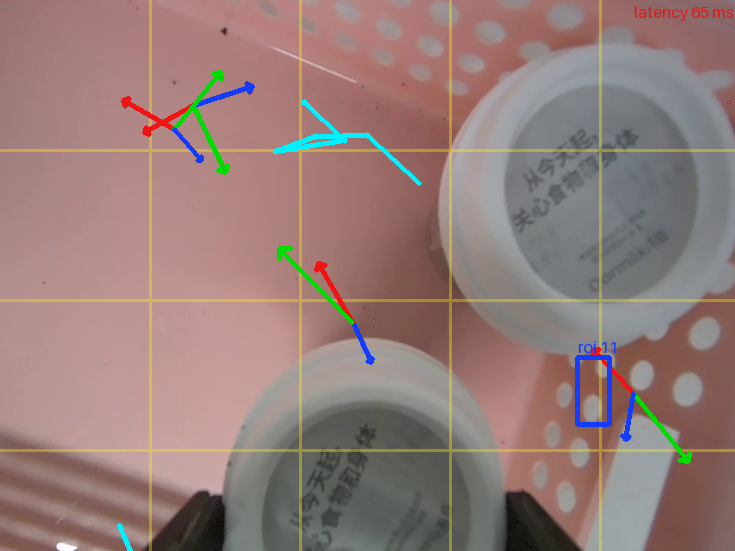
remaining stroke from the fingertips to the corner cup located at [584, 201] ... 3.5 cm.
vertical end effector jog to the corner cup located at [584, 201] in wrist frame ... Up: 6.1 cm.
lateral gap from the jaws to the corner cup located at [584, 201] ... Right: 5.6 cm.
